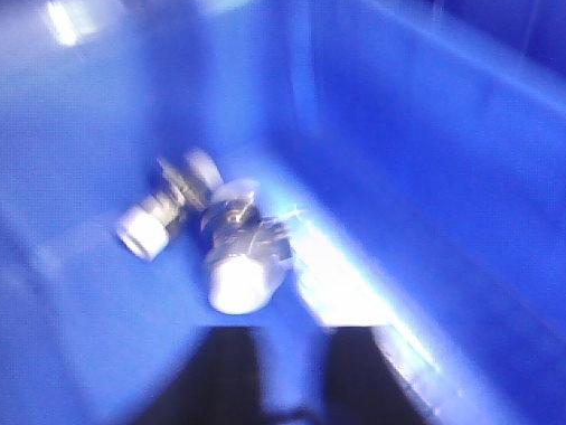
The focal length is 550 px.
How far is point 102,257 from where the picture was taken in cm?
45.3

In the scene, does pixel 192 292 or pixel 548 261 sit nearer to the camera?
pixel 548 261

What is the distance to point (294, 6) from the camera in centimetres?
44.7

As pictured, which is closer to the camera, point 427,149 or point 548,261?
point 548,261

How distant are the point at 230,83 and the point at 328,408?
15.46 inches

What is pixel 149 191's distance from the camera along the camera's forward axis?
1.542ft

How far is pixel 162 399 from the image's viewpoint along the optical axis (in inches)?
3.35

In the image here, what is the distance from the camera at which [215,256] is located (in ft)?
1.381

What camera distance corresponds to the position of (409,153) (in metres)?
0.429

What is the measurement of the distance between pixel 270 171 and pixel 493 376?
0.833ft

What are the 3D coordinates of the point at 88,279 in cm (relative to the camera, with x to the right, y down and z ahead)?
(-15.6, 5.3, 44.6)

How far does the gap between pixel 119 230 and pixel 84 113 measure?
10.6 centimetres

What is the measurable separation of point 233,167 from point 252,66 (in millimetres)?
92

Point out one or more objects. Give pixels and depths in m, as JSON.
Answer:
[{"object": "blue box", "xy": [475, 162], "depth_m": 0.369}]

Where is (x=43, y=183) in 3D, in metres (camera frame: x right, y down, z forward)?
(-0.178, -0.021, 0.411)

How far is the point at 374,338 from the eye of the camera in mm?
101

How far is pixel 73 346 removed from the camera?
0.417 meters

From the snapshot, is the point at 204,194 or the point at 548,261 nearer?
the point at 548,261
